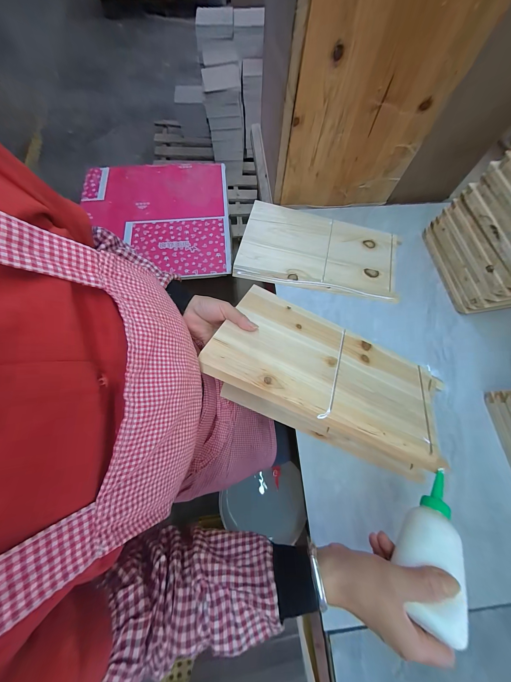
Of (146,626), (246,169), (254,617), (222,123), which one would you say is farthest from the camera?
(246,169)

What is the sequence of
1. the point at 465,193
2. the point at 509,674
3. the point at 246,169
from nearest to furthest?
the point at 509,674 → the point at 465,193 → the point at 246,169

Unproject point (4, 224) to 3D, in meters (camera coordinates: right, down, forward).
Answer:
(-0.153, -0.071, 0.136)

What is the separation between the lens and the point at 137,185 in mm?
1008

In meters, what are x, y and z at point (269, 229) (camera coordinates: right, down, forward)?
(0.033, -0.271, 0.541)

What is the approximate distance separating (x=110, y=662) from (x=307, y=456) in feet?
1.000

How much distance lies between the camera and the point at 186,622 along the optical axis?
0.225 metres

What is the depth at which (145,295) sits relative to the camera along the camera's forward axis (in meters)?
0.220

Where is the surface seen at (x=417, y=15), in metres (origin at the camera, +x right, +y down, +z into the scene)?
(0.230, -0.462, 0.316)

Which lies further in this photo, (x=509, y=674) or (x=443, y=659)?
(x=509, y=674)

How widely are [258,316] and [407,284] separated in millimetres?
364

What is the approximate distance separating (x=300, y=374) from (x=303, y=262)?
0.927 feet

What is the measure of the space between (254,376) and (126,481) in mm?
186

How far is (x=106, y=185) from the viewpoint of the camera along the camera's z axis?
3.284ft

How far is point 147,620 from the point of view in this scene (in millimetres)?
204

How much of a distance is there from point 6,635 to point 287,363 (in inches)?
12.30

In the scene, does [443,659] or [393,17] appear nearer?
[443,659]

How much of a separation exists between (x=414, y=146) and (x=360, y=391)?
537 mm

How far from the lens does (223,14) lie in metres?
1.146

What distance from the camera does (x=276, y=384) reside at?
0.318m

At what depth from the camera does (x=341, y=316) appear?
1.594 feet

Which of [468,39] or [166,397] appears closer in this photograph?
[166,397]

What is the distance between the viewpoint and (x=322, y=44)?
0.335 metres
